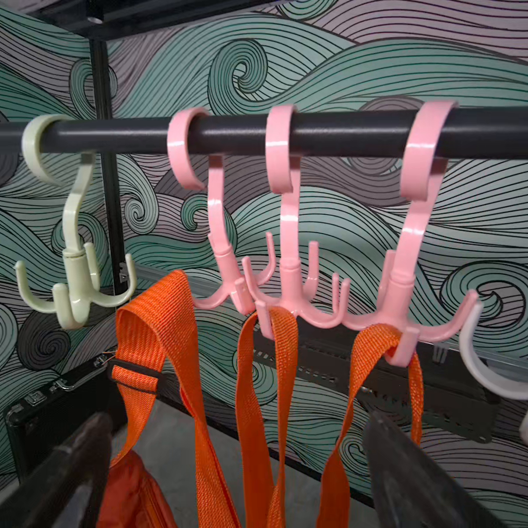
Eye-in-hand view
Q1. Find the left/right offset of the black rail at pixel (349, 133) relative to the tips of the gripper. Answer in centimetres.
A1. Right: 5.0 centimeters.

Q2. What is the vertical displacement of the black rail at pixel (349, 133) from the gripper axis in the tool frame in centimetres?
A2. Up: 7.7 centimeters.

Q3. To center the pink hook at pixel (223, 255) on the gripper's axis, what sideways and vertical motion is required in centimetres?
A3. Left: 0.6 centimeters, up: 0.9 centimeters.

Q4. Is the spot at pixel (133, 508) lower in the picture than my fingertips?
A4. Yes.

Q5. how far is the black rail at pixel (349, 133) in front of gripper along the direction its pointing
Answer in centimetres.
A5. Approx. 7.7 centimeters.

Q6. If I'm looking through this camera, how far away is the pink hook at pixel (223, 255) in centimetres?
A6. Approx. 18.3 centimeters.

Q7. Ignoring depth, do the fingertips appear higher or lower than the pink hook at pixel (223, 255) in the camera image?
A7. Lower.

